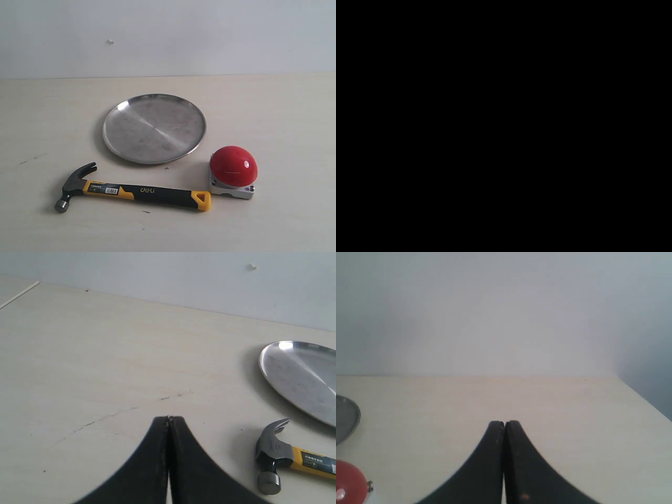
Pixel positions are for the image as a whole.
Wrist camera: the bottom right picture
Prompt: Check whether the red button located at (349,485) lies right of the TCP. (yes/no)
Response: no

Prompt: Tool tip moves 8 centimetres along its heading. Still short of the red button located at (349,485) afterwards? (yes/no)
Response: no

